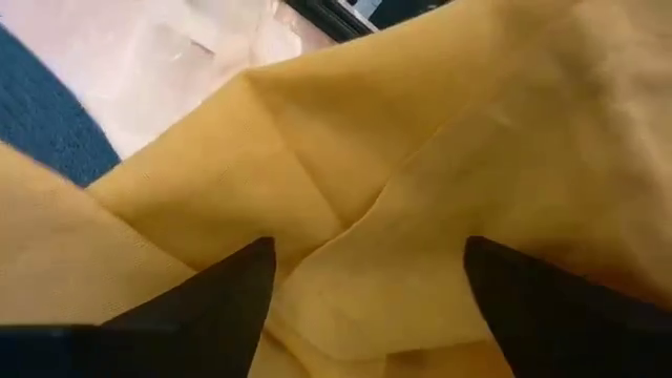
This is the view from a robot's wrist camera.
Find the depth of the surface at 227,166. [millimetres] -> 115 mm
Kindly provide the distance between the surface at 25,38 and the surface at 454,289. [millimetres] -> 219 mm
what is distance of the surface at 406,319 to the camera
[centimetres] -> 12.1 cm
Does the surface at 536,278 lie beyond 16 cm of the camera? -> No
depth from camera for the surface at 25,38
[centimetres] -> 15.8 cm
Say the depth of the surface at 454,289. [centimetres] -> 11.3 cm
